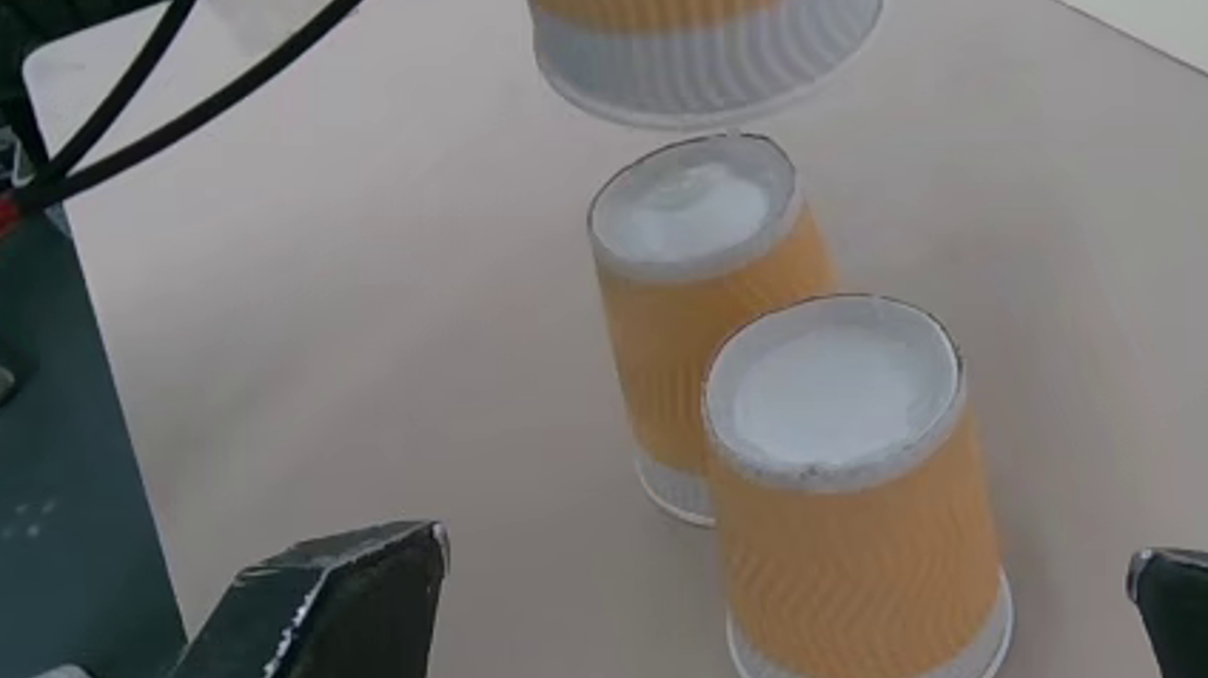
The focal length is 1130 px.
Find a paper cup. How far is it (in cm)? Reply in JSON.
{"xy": [873, 608], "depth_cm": 23.3}
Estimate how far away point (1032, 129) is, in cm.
39.9
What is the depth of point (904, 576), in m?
0.228
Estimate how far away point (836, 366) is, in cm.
22.8
